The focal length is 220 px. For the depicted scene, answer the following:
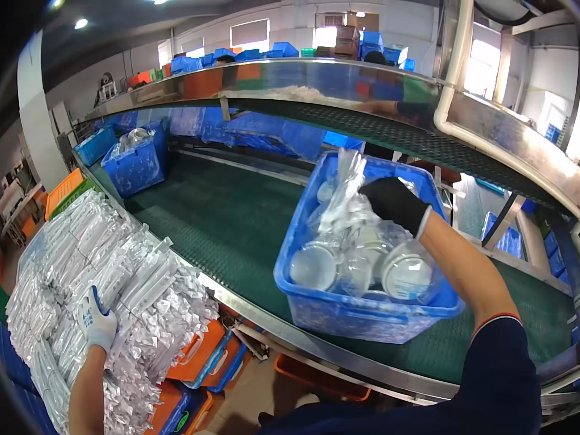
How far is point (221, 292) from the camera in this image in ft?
2.211

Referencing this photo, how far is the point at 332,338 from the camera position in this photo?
0.543 metres

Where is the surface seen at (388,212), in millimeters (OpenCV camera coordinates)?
(179, -11, 378)

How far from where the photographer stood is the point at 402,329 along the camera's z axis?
0.402m

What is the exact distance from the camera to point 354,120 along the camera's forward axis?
1.789ft

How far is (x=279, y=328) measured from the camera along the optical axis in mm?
548

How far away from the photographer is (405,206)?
35.4 cm

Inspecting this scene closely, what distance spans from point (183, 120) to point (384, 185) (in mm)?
1477

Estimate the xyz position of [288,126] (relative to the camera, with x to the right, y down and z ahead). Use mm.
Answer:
(-14, -411, 944)

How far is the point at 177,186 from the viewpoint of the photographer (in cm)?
118.2

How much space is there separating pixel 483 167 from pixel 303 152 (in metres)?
0.906

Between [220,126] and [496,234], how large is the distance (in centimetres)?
157.2

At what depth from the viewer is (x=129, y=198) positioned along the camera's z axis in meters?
1.144

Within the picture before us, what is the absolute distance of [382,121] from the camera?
54.6 centimetres

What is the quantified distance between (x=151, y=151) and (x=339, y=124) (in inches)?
41.63

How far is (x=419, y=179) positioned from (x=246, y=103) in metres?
0.629

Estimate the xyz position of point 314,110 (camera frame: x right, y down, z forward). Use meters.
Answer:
(0.064, -0.315, 0.594)
